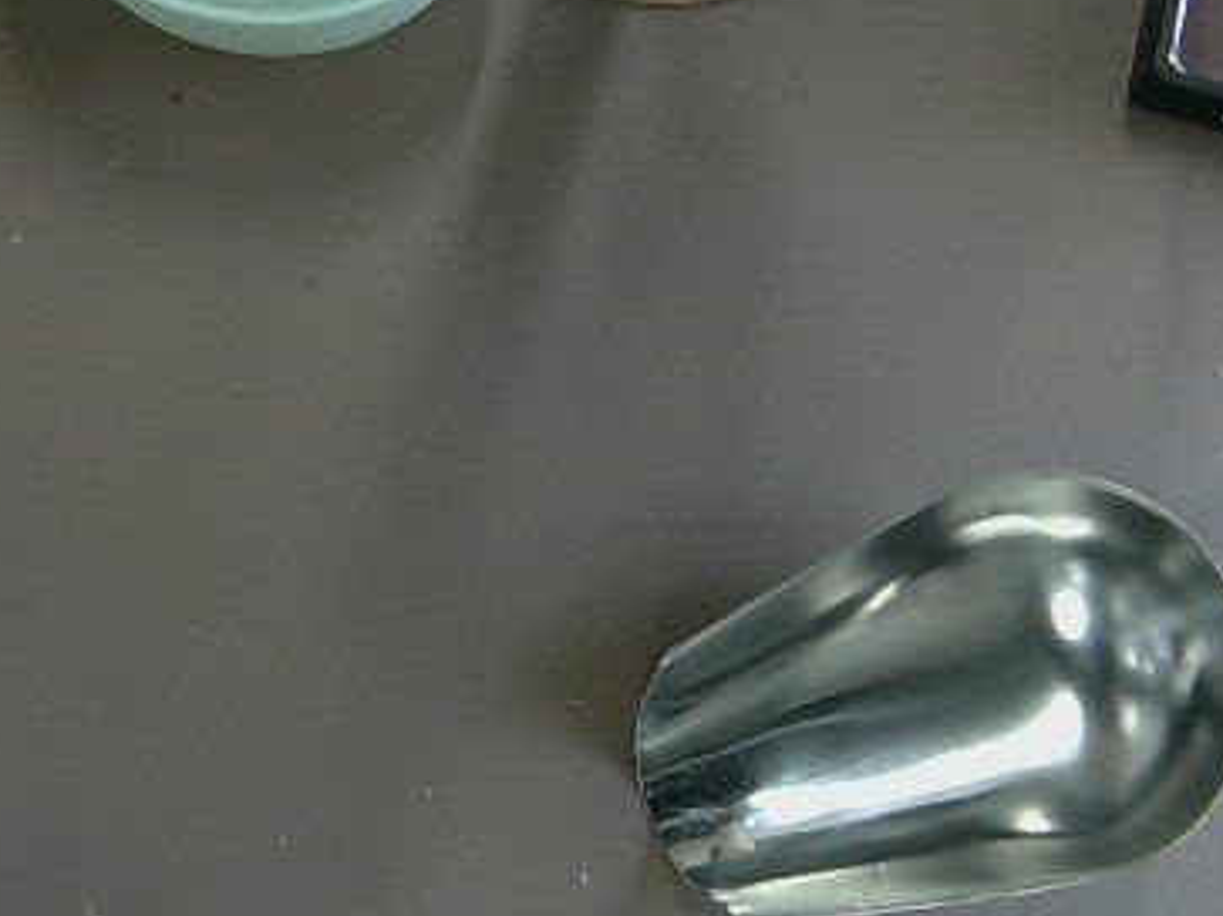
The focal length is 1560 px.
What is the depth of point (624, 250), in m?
0.430
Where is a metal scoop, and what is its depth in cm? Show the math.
Pixel: (992, 702)
Edge pixels: (1058, 474), (1188, 832)
Span in the image = sqrt((1188 - 1058)^2 + (832 - 474)^2) = 381 px
Actual span ≈ 9.0 cm
Depth = focal length * actual span / span in the image = 1560 * 9.0 / 381 = 36.9 cm
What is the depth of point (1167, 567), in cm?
38.4
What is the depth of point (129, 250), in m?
0.416
